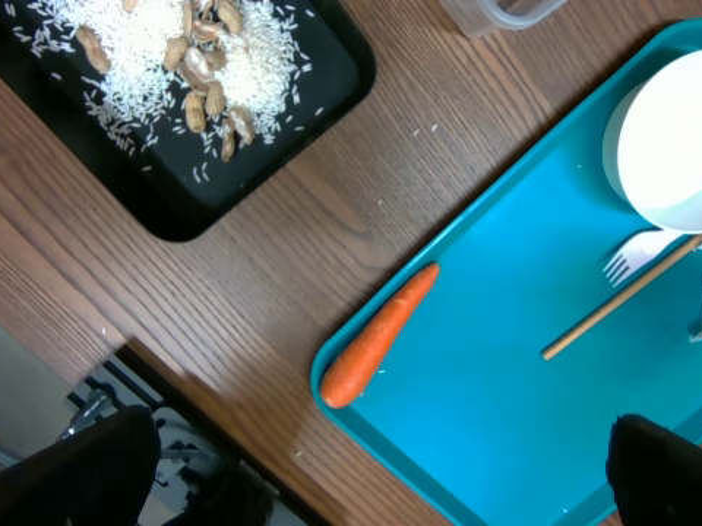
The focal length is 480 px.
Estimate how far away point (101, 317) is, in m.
0.361
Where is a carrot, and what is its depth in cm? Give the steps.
Location: (351, 371)
Edges: (327, 404), (436, 263)
Apparent size = √((436 - 327)² + (404 - 263)²) = 178 px
Actual size ≈ 13.6 cm
Distance = focal length · actual size / apparent size = 480 · 13.6 / 178 = 36.7 cm
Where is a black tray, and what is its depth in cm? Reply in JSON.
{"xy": [173, 203], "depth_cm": 34.2}
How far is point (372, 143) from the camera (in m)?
0.342
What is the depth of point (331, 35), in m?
0.316
